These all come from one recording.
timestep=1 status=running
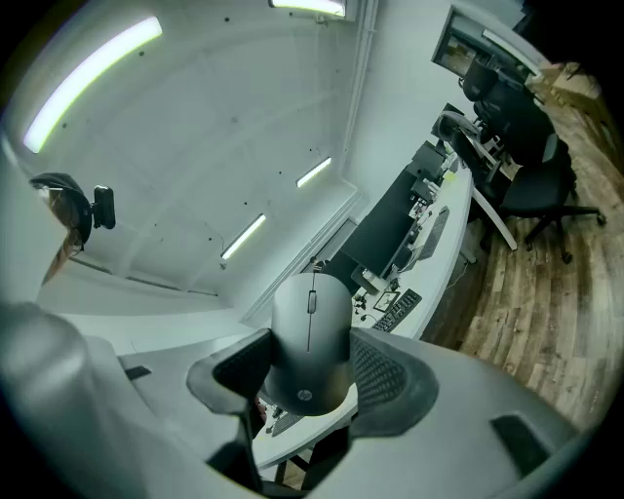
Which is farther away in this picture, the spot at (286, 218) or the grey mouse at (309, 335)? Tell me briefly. That's the spot at (286, 218).
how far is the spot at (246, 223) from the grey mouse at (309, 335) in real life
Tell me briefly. Approximately 3.61 m.
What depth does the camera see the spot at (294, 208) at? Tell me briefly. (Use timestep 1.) About 4.19 m from the camera.
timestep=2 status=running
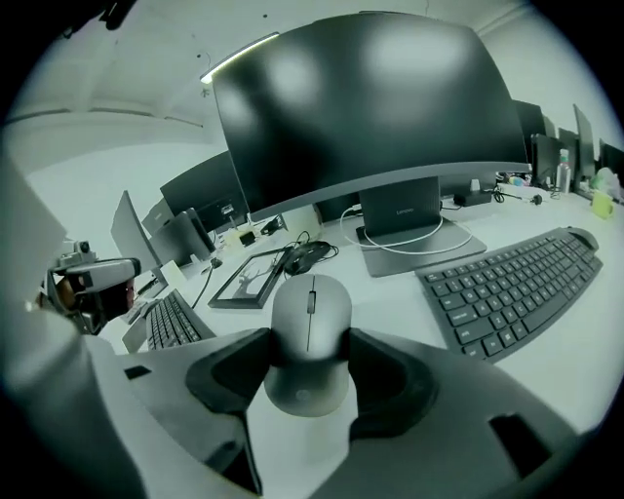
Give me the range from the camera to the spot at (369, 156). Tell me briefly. 0.17 m, roughly.
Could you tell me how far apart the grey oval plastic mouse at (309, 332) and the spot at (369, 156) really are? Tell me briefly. Around 0.21 m.
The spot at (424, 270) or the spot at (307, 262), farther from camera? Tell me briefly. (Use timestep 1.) The spot at (307, 262) is more distant.
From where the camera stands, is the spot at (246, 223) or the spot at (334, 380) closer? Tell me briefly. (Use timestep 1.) I'd say the spot at (334, 380).
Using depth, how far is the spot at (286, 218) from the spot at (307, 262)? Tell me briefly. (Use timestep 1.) It's about 1.39 m.
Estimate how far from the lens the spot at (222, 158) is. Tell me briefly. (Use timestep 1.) Roughly 1.93 m.
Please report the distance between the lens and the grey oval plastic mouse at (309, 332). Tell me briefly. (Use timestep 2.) 0.09 m from the camera.
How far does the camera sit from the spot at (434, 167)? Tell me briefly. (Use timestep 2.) Its depth is about 0.15 m.
